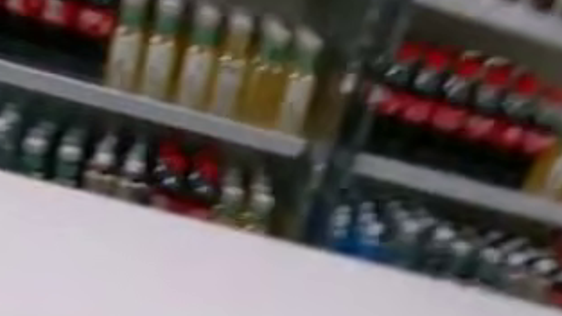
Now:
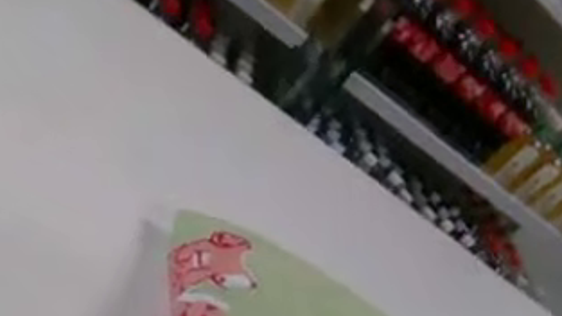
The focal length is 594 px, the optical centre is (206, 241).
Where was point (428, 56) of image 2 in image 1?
[423, 115]
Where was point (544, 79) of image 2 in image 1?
[549, 90]
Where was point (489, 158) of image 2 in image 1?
[524, 182]
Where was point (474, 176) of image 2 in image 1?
[520, 203]
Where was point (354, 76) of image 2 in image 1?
[361, 158]
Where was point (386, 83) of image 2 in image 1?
[395, 153]
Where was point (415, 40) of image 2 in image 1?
[405, 106]
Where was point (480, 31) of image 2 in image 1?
[464, 73]
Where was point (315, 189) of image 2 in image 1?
[326, 303]
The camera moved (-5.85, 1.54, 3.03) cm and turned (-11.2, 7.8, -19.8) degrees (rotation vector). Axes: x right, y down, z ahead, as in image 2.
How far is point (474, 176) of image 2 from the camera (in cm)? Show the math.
Same point in image 1: (520, 203)
Lens distortion: small
With the camera's turn undone = (520, 203) rotated by (11.2, -7.8, 19.8) degrees = (442, 183)
Parallax in x = 442 - 474 = -32 px
Pixels from centre = 442 - 206 = 236 px
Depth = (focal length * move right - pixels from centre * move ahead) / parallax = (594 * (-5.85) - 236 * 3.03) / (-32) = (-3474.9 - 715.08) / (-32) = -4189.98 / (-32) = 130.9 cm
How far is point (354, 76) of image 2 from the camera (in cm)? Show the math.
Same point in image 1: (361, 158)
Lens distortion: small
With the camera's turn undone = (361, 158) rotated by (11.2, -7.8, 19.8) degrees = (322, 87)
Parallax in x = 322 - 354 = -32 px
Pixels from centre = 322 - 206 = 116 px
Depth = (focal length * move right - pixels from centre * move ahead) / parallax = (594 * (-5.85) - 116 * 3.03) / (-32) = (-3474.9 - 351.48) / (-32) = -3826.38 / (-32) = 119.6 cm
